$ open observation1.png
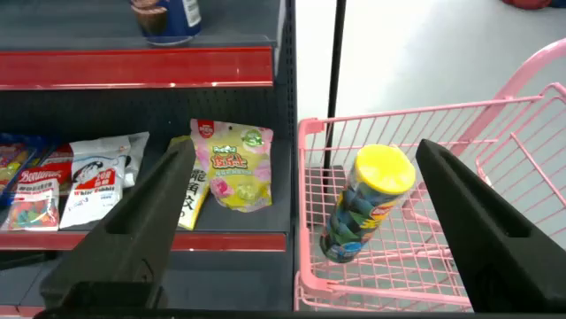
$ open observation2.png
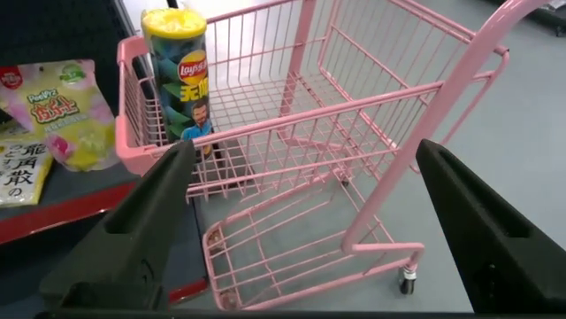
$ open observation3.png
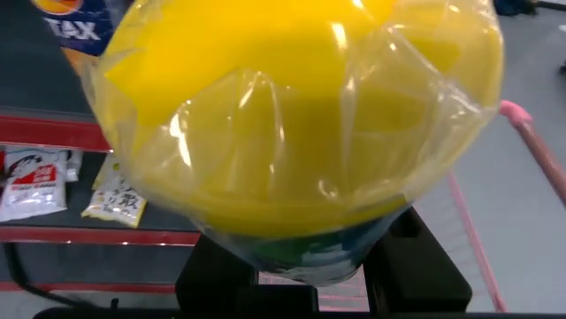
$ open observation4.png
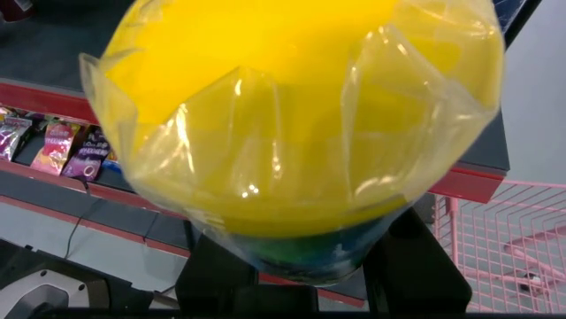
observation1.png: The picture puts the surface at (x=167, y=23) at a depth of two hundred eighty-seven millimetres.
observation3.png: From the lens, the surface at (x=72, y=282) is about nine hundred sixty-seven millimetres away.
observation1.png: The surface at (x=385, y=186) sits three hundred twelve millimetres from the camera.
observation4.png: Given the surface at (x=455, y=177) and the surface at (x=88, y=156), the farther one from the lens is the surface at (x=88, y=156).
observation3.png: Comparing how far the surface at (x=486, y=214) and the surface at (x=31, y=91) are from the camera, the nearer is the surface at (x=31, y=91).
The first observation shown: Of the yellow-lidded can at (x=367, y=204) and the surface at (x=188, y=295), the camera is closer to the yellow-lidded can at (x=367, y=204).
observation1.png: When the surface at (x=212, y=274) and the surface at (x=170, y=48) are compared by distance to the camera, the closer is the surface at (x=170, y=48).
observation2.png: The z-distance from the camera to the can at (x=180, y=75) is three hundred forty-two millimetres.
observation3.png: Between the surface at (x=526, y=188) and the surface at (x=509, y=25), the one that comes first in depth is the surface at (x=526, y=188).
